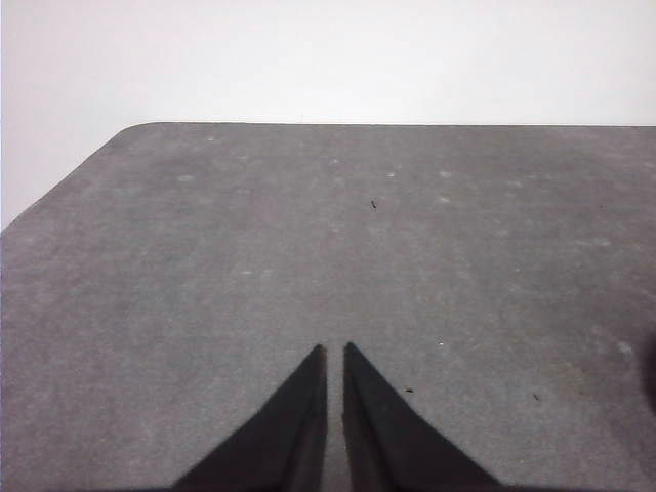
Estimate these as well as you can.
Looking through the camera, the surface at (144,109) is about 27 inches away.
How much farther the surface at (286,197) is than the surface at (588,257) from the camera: 4 inches.
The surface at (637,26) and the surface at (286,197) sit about 23 inches from each other.
